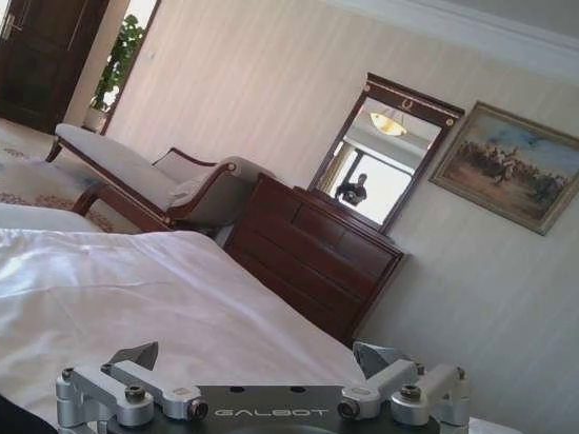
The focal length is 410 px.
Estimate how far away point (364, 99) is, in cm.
314.8
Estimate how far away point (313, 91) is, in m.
3.393
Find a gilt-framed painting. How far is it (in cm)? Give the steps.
Location: (510, 163)
Edge pixels: (491, 209), (533, 122)
Apparent span = √((533 − 491)² + (209 − 122)²) = 97 px
Real span ≈ 61.1 cm
Distance = focal length × real span ÷ apparent span = 410 × 61.1 ÷ 97 = 258.3 cm
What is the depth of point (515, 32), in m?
2.726
